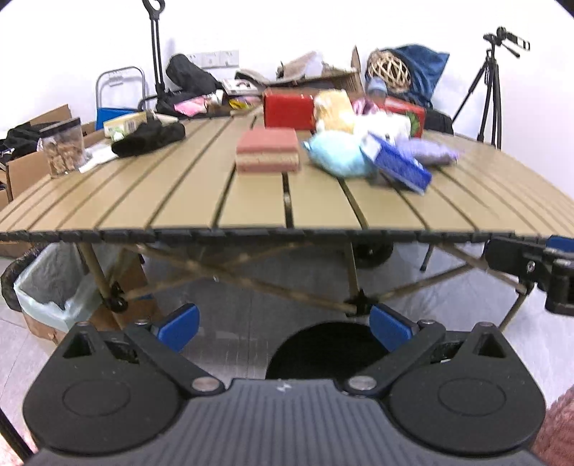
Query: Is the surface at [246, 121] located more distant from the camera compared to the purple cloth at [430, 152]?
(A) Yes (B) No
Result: A
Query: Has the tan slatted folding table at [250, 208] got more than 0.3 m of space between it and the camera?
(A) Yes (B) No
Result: B
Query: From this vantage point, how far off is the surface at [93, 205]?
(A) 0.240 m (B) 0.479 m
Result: A
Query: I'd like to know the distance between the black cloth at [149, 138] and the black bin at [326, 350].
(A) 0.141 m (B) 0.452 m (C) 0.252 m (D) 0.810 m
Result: B
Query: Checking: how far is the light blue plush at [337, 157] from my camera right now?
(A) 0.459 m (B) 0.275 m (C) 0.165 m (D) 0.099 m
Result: B
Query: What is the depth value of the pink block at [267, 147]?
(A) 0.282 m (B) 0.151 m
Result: A
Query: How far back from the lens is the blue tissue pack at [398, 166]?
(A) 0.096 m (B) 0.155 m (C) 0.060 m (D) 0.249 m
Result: D
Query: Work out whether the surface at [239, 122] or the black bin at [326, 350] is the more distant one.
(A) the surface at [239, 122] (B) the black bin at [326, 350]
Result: A
